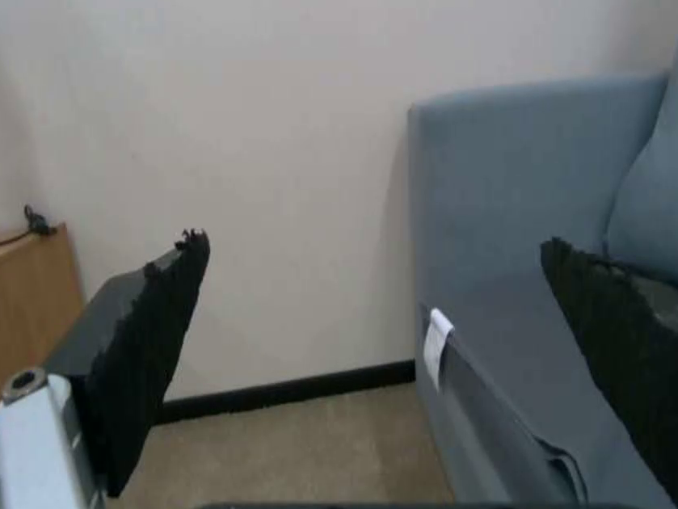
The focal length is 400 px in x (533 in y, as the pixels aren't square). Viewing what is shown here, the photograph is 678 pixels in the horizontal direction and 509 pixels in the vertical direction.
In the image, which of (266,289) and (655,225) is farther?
(266,289)

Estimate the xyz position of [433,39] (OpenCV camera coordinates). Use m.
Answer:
(0.224, -0.381, 0.922)

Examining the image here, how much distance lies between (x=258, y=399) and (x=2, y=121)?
772 millimetres

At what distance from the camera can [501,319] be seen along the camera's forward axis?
0.65 m

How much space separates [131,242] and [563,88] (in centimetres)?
101.4

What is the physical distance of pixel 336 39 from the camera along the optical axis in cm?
90.5

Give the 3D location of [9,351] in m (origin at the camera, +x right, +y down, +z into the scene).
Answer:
(-0.606, 0.134, 0.719)

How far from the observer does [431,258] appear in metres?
0.86

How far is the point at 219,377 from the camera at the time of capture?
1.04m

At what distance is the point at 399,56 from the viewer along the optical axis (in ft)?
3.03

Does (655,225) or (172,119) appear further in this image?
(172,119)

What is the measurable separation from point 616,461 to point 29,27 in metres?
1.18

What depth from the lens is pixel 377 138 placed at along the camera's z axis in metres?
0.96

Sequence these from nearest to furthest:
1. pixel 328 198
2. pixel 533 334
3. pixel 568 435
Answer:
pixel 568 435
pixel 533 334
pixel 328 198

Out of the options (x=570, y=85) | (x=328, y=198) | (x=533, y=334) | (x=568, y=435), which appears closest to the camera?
(x=568, y=435)

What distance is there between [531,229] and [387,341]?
16.72 inches

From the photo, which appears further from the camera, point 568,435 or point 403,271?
point 403,271

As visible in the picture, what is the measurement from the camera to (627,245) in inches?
30.13

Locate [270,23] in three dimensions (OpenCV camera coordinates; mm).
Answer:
(-156, -393, 886)

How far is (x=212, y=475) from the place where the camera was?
34.93 inches

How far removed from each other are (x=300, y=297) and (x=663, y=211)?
766 millimetres

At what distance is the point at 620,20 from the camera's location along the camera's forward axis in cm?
94.6

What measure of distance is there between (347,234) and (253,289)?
0.26 m
